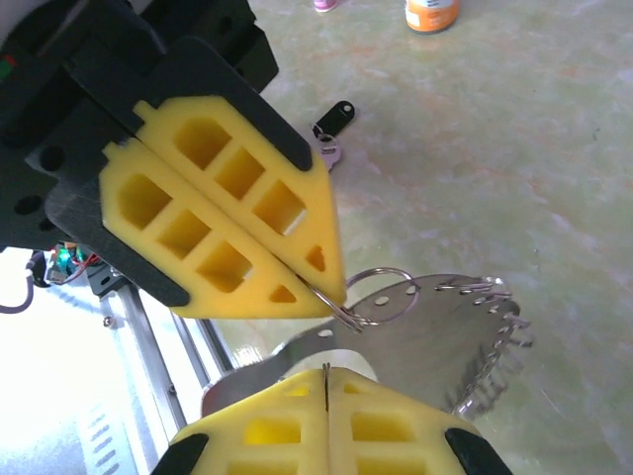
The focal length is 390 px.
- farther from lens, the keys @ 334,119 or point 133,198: The keys @ 334,119
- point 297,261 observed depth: 3.6 inches
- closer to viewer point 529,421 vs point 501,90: Point 529,421
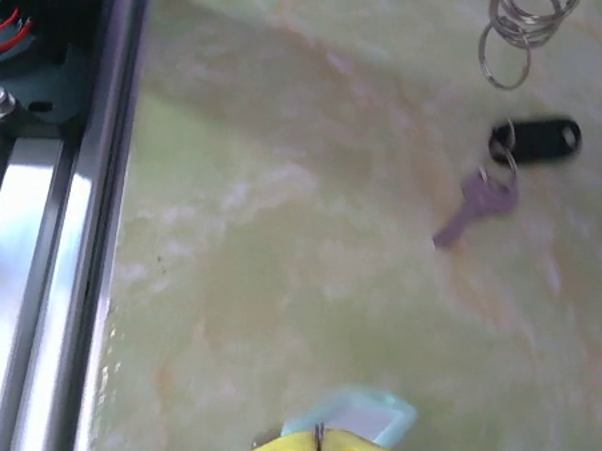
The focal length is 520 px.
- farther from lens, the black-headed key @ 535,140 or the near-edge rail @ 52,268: The black-headed key
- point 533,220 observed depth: 9.5 inches
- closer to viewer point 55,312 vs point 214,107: Point 55,312
